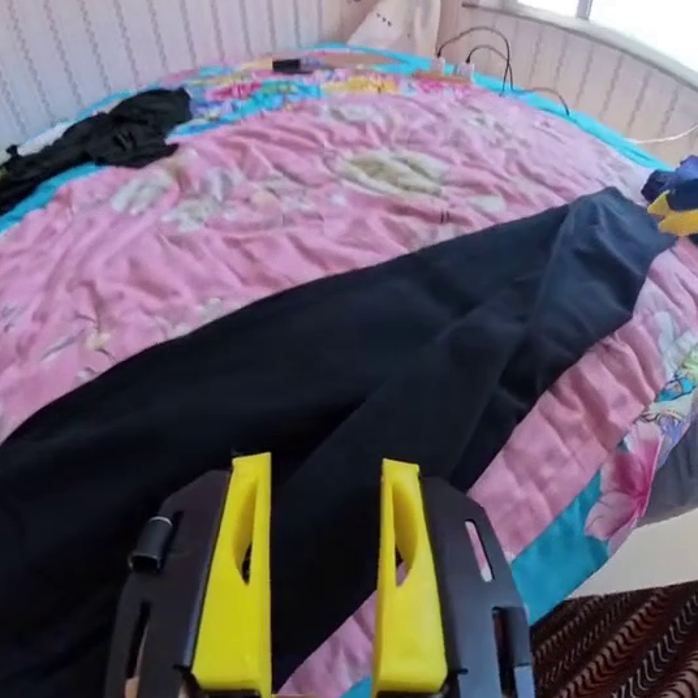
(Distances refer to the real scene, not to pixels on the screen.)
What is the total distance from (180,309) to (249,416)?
171 millimetres

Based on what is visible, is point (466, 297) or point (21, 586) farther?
point (466, 297)

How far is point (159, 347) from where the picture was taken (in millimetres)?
292

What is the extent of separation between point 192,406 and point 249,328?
9.0 cm

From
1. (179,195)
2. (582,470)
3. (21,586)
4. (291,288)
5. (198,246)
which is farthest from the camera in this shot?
(179,195)

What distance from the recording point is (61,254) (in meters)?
0.444

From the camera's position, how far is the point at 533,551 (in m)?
0.253

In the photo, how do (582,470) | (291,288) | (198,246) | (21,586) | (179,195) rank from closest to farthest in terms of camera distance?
(21,586), (582,470), (291,288), (198,246), (179,195)

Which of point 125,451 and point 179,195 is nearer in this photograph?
point 125,451

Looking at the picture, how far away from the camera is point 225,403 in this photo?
252 millimetres

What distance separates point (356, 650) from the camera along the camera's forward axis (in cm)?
17.1

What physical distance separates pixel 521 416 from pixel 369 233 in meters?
0.278

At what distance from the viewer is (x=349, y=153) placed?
0.620m

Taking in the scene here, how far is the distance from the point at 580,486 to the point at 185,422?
324mm

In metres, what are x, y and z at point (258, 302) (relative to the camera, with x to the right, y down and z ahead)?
(-0.082, -0.044, 0.336)

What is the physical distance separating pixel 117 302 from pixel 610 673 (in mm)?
790

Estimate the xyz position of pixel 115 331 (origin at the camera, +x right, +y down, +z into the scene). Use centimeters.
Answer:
(-23.2, -3.0, 33.1)

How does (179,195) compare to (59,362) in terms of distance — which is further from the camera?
(179,195)

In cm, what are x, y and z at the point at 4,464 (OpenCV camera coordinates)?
(-28.3, 7.2, 20.9)

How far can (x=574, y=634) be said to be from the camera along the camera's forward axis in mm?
461

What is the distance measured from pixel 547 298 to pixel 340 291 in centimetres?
21.8

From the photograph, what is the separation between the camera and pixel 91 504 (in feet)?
0.680

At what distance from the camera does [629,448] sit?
28.2 cm
